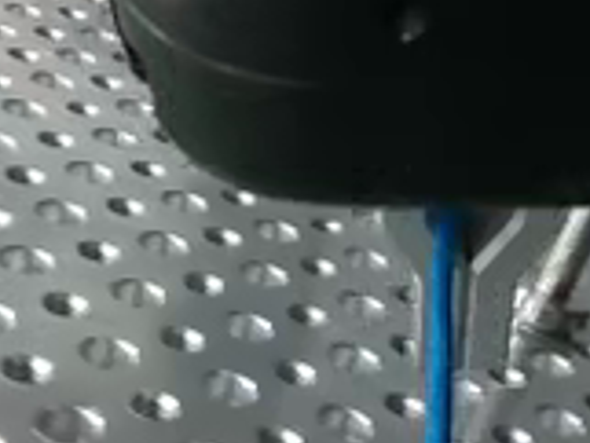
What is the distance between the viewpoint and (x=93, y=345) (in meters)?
0.181

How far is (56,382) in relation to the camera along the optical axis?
6.70 inches

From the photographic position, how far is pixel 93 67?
285 millimetres

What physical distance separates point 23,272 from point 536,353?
0.100 m

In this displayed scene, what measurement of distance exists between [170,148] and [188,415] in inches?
3.81

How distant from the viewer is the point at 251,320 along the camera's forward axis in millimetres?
202

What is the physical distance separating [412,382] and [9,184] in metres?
0.087

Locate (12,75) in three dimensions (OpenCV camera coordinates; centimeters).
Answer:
(-6.5, -3.4, 26.6)

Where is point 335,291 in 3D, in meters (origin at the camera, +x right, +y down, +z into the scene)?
(0.008, 0.014, 0.219)

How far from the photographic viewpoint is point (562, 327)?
0.766 ft

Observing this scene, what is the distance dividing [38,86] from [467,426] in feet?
0.439

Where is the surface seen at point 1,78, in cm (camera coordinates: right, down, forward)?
(-6.7, -3.2, 26.4)

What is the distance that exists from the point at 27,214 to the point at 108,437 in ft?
0.210

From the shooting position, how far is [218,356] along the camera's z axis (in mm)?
188

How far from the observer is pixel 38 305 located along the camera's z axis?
187 millimetres

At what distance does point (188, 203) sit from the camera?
23.7 cm

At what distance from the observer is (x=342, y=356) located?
20.0 centimetres
